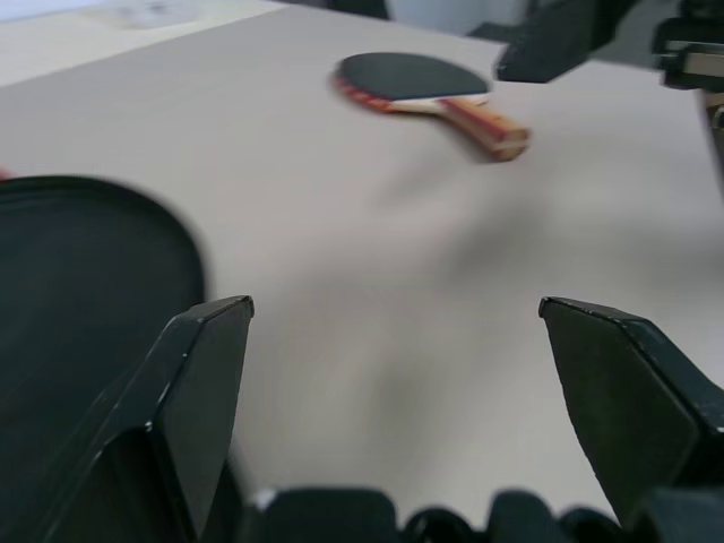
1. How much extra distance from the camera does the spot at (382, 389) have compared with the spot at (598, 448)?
approx. 105 millimeters
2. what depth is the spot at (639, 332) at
approx. 74 millimeters
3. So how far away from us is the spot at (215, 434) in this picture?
approx. 76 millimeters
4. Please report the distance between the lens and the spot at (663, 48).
approx. 157 millimeters
